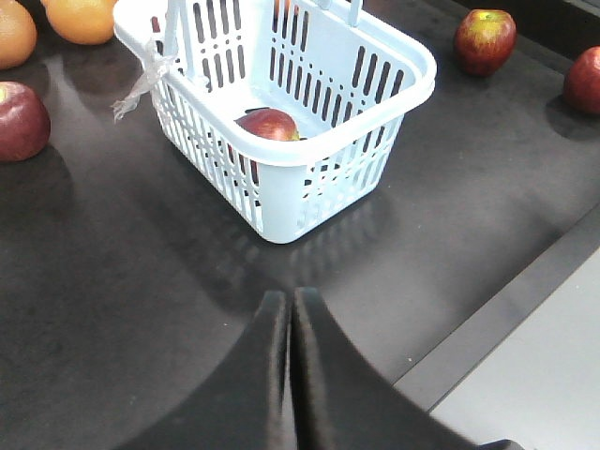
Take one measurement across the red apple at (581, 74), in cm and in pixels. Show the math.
Actual size ~ 6.9 cm
Edge pixels: (581, 53), (581, 111)
Size in pixels = 111 - 53 = 58 px
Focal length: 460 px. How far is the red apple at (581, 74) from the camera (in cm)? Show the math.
Distance from the camera = focal length * actual size / size in pixels = 460 * 6.9 / 58 = 54.7 cm
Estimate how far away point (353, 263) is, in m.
0.43
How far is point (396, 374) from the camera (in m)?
0.37
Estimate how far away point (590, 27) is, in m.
0.64
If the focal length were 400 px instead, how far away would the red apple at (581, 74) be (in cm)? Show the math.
Distance from the camera = focal length * actual size / size in pixels = 400 * 6.9 / 58 = 47.6 cm
